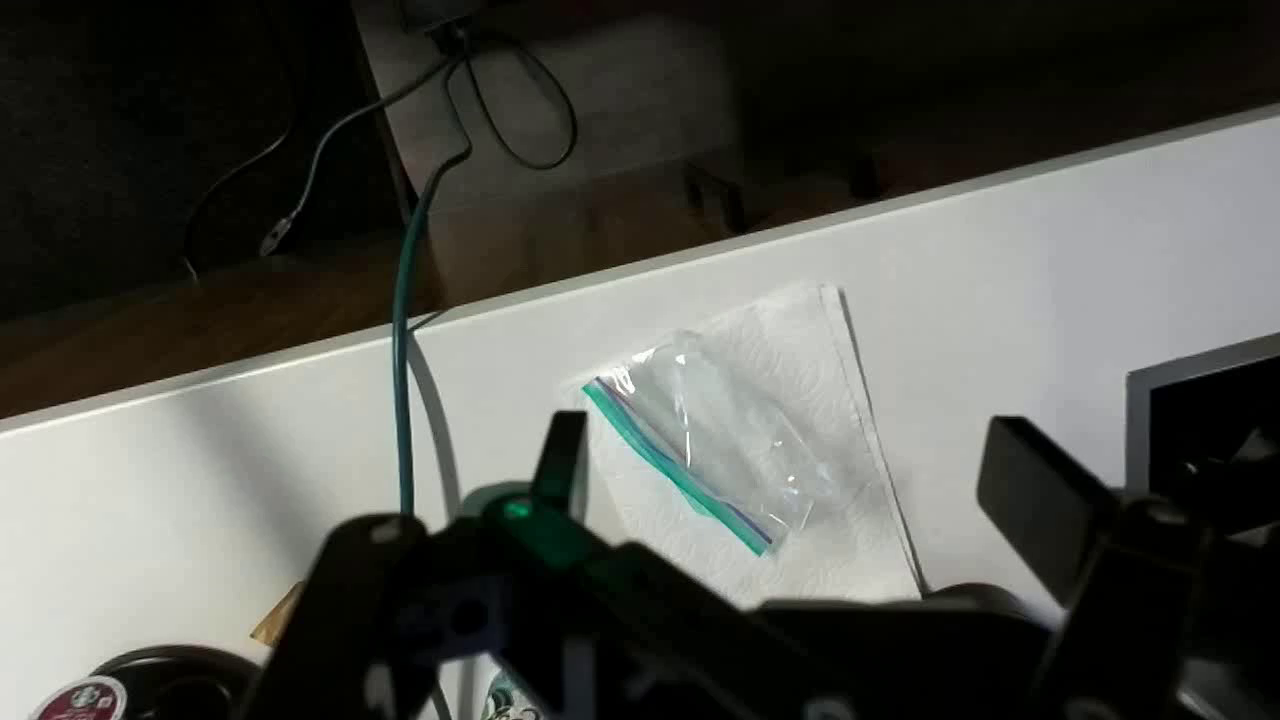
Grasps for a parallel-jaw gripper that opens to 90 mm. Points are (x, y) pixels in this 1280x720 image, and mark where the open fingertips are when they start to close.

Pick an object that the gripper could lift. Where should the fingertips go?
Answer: [[383, 413], [429, 412]]

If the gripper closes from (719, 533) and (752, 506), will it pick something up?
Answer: No

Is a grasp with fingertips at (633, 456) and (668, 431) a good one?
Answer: Yes

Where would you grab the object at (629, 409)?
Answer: [[659, 485], [698, 452]]

